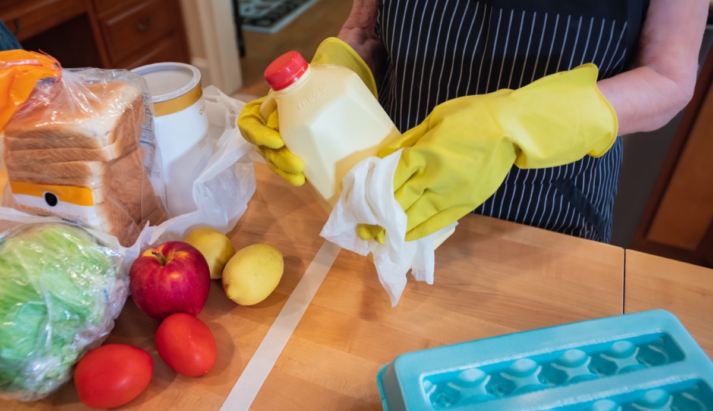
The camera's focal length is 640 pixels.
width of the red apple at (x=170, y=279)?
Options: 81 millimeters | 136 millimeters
81 millimeters
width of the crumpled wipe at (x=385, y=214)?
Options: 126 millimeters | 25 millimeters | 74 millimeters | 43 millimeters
126 millimeters
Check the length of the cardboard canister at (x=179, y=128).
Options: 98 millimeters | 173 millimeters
173 millimeters
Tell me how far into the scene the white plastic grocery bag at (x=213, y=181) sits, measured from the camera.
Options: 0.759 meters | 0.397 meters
0.759 meters
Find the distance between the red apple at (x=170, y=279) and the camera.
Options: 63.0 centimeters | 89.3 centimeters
63.0 centimeters
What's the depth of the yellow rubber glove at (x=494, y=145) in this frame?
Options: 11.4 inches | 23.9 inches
23.9 inches
